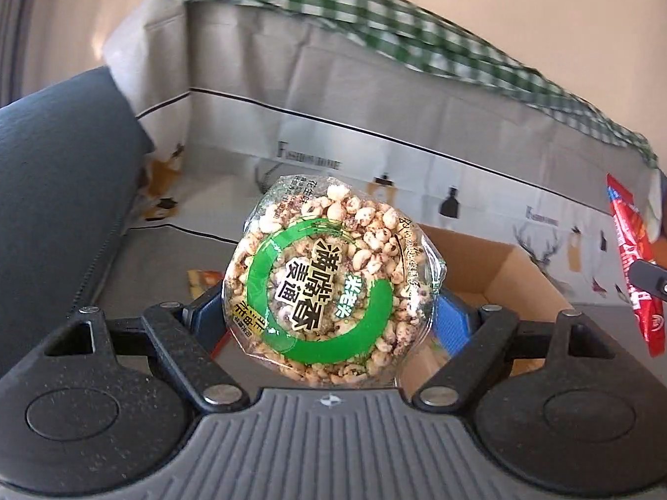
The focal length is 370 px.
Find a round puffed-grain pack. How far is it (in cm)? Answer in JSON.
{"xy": [332, 284], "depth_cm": 11.4}
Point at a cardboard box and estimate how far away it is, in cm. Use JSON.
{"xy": [486, 271], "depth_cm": 56.2}
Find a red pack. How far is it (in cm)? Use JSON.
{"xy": [631, 233], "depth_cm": 19.6}
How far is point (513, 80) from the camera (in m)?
0.76
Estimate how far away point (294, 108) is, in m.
0.65
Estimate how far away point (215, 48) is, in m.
0.57
